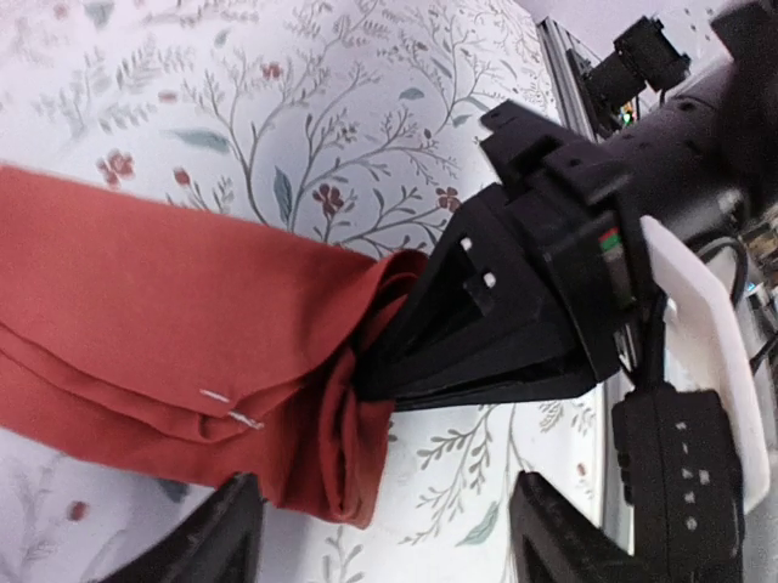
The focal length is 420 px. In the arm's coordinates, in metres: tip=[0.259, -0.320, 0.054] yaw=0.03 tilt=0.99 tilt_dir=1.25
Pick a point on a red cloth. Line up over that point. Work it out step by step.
Red cloth: at (144, 309)
Spot straight below the gripper: (337, 489)
Offset right in the image ≈ -0.069 m
Offset up in the image ≈ 0.052 m
Image right, in the arm's axes = (cos(yaw), sin(yaw)) = (cos(0.03), sin(0.03)) = (1.000, 0.030)
Image up, in the arm's axes = (-sin(yaw), cos(yaw)) = (-0.030, 1.000)
Move = offset right · image right + offset up · image up = -0.069 · (1.000, 0.030) + 0.052 · (-0.030, 1.000) = (-0.071, 0.050) m
Goal = tip + move = (0.259, -0.320) + (-0.071, 0.050) = (0.188, -0.270) m
Distance to move = √((-0.071)² + 0.050²) = 0.087 m
Already lined up (within 0.02 m)? 0.087 ≥ 0.02, so no
